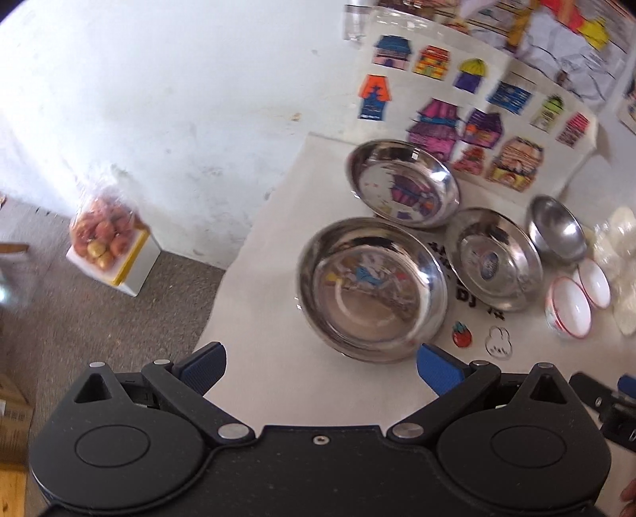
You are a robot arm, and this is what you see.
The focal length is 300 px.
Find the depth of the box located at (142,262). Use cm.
It's 95.6 centimetres away.
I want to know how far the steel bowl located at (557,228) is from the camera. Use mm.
Approximately 377 millimetres.
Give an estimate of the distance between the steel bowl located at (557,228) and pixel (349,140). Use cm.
Around 37.8 centimetres, point to point.
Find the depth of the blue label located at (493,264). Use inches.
I'd estimate 14.4 inches.
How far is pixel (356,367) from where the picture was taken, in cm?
It's roughly 29.5 centimetres from the lens.
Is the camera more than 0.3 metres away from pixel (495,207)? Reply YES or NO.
YES
